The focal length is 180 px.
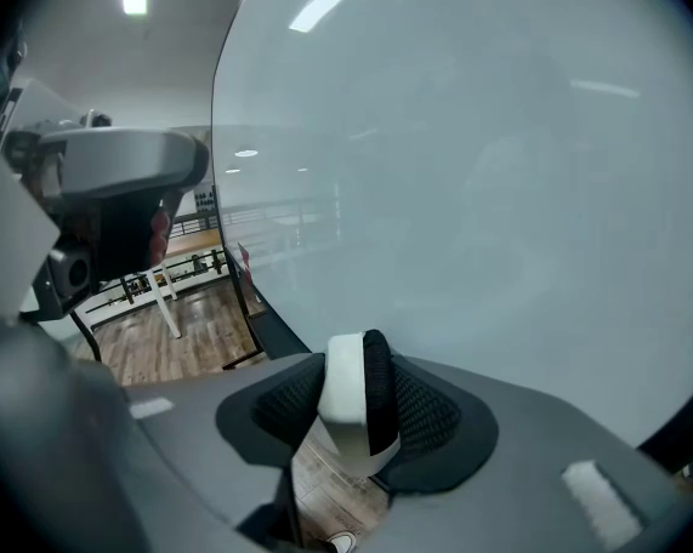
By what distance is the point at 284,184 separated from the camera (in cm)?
17.8

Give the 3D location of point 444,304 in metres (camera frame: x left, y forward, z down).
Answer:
(-0.050, 0.087, 0.015)

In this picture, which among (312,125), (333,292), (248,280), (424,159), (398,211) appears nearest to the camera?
(424,159)

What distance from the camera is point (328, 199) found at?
13.1 centimetres

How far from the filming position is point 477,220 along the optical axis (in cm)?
6.3

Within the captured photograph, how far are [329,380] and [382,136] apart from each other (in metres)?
0.140

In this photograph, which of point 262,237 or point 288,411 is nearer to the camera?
point 288,411

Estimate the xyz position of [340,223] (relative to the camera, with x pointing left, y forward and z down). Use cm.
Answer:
(0.5, 12.9, -3.8)

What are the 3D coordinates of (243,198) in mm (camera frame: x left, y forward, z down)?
(208, 325, -154)

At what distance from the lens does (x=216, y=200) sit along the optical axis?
728mm

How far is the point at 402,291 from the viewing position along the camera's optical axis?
0.106 metres

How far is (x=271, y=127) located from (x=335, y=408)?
26.9 centimetres

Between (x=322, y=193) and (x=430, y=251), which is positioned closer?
(x=430, y=251)

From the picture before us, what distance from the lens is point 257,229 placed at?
0.298 meters

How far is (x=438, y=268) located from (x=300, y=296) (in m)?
0.183

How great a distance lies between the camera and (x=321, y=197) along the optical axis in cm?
13.7

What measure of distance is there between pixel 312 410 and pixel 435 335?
0.283 feet

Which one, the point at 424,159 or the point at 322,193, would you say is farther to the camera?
the point at 322,193

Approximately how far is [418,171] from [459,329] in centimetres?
8.2

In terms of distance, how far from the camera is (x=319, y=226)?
151mm

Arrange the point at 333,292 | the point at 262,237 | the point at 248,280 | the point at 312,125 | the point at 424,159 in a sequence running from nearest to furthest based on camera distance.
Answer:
the point at 424,159, the point at 312,125, the point at 333,292, the point at 262,237, the point at 248,280

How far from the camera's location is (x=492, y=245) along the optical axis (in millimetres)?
62

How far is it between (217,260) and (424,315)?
2846mm
